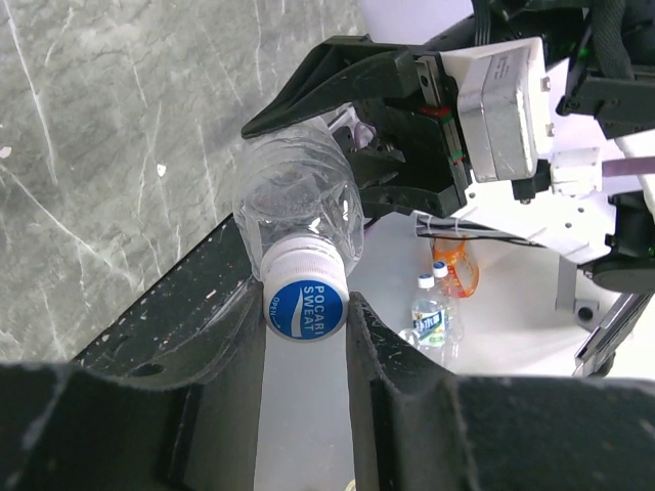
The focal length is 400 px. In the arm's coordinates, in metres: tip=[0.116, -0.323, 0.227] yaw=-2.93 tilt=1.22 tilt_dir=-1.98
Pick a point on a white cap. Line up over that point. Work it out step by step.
White cap: pixel (303, 273)
Spot straight below the gripper: (47, 269)
Offset right in the image ≈ -0.017 m, ignoring height (the point only appears right of the landing spot because of the viewpoint)
Offset up in the image ≈ 0.010 m
Image right, in the arm's axes = (cos(yaw), sin(yaw)) = (cos(-2.93), sin(-2.93)) = (-0.978, -0.210)
Image up, in the arm's axes = (-sin(yaw), cos(yaw)) = (0.210, -0.978)
Move = offset right × image right + offset up × image up = -0.017 × (-0.978, -0.210) + 0.010 × (0.210, -0.978) = (0.019, -0.006) m
Goal = tip + move = (0.116, -0.323) + (0.019, -0.006) = (0.135, -0.329) m
Distance to move = √(0.019² + (-0.006)²) = 0.01992 m
Lined up already (within 0.02 m)? 0.01992 < 0.02, so yes
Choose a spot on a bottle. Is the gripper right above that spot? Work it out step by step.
Bottle: pixel (297, 205)
Spot straight below the gripper: (47, 269)
Offset right in the image ≈ 0.014 m
Offset up in the image ≈ 0.036 m
Image right, in the arm's axes = (cos(yaw), sin(yaw)) = (cos(-2.93), sin(-2.93)) = (-0.978, -0.210)
Image up, in the arm's axes = (-sin(yaw), cos(yaw)) = (0.210, -0.978)
Move = offset right × image right + offset up × image up = 0.014 × (-0.978, -0.210) + 0.036 × (0.210, -0.978) = (-0.006, -0.038) m
Goal = tip + move = (0.116, -0.323) + (-0.006, -0.038) = (0.110, -0.361) m
Distance to move = √((-0.006)² + (-0.038)²) = 0.038 m
Lined up (within 0.02 m)? 0.038 ≥ 0.02, so no
